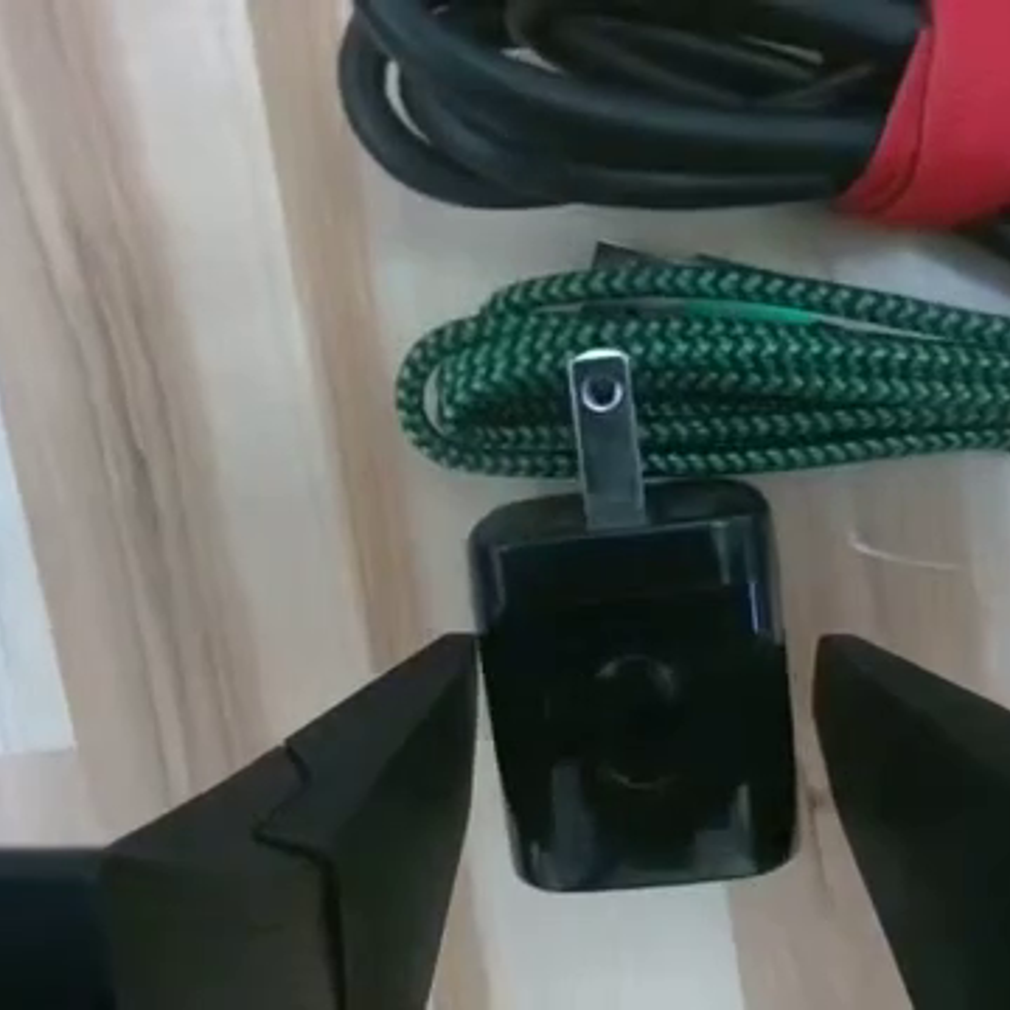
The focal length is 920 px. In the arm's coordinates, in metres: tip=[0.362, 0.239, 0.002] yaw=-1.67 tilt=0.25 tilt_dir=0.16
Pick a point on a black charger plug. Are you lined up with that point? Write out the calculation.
Black charger plug: pixel (632, 674)
Spot straight below the gripper: (653, 667)
Gap right in the image: about -0.002 m
Gap up in the image: about 0.004 m
Image right, in the arm's axes = (cos(yaw), sin(yaw)) = (cos(-1.67), sin(-1.67)) = (-0.099, -0.995)
Image up, in the arm's axes = (-sin(yaw), cos(yaw)) = (0.995, -0.099)
Move = gap right * image right + gap up * image up = -0.002 * (-0.099, -0.995) + 0.004 * (0.995, -0.099) = (0.004, 0.002) m
Goal = tip + move = (0.362, 0.239) + (0.004, 0.002) = (0.366, 0.241) m
Length of the move = sqrt(0.004^2 + 0.002^2) = 0.004 m
Lined up (within 0.02 m)? 0.004 < 0.02, so yes
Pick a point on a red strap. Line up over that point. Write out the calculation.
Red strap: pixel (955, 88)
Spot straight below the gripper: (653, 667)
Gap right in the image: about 0.028 m
Gap up in the image: about 0.062 m
Image right, in the arm's axes = (cos(yaw), sin(yaw)) = (cos(-1.67), sin(-1.67)) = (-0.099, -0.995)
Image up, in the arm's axes = (-sin(yaw), cos(yaw)) = (0.995, -0.099)
Move = gap right * image right + gap up * image up = 0.028 * (-0.099, -0.995) + 0.062 * (0.995, -0.099) = (0.059, -0.034) m
Goal = tip + move = (0.362, 0.239) + (0.059, -0.034) = (0.421, 0.205) m
Length of the move = sqrt(0.059^2 + (-0.034)^2) = 0.068 m
Lined up to begin with (within 0.02 m)? 0.068 >= 0.02, so no
